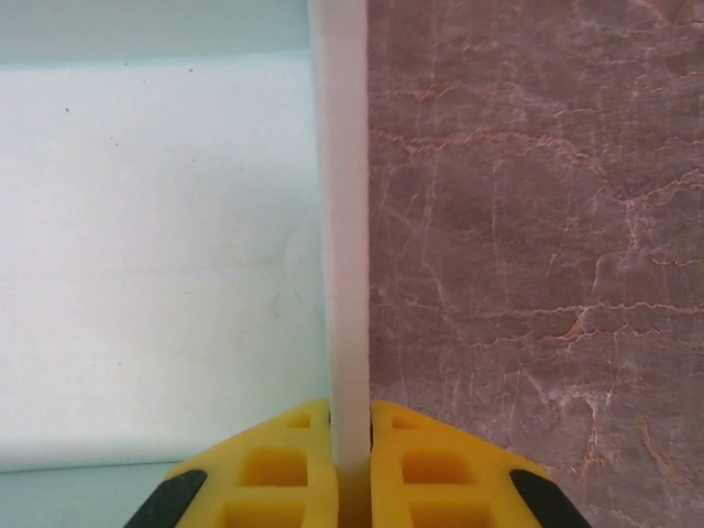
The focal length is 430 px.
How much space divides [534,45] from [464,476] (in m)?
0.153

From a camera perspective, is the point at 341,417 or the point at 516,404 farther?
the point at 516,404

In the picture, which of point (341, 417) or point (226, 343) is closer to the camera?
point (341, 417)

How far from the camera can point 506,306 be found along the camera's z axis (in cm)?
15.3

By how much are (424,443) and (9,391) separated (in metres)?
0.144

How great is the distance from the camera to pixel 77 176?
14.0cm

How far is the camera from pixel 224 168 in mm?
144

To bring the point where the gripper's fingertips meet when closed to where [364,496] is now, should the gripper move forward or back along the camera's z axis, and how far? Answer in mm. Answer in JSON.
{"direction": "back", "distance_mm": 28}

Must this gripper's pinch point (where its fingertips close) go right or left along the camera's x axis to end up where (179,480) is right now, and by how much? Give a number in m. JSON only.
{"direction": "left", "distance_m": 0.025}

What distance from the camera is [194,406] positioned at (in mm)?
145

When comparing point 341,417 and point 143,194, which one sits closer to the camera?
point 341,417

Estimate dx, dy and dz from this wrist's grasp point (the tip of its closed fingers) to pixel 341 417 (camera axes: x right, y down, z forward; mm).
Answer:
(-3, -12, -30)

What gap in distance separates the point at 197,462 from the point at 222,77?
123 mm

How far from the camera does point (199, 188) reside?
143 mm

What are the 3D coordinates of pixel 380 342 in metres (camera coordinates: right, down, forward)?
(0.008, 0.028, 0.148)

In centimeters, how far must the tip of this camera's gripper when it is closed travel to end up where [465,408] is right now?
7.0

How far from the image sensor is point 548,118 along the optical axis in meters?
0.157

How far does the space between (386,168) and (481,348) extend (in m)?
0.071

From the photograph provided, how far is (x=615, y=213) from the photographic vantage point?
159 millimetres

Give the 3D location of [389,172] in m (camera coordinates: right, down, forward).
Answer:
(0.012, -0.031, 0.150)

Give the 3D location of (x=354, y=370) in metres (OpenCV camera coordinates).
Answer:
(0.000, 0.016, 0.062)

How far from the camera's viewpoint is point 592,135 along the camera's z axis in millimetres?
159

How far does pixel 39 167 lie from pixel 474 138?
148 millimetres

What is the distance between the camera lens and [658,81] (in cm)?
16.3

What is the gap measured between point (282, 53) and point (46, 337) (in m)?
0.123
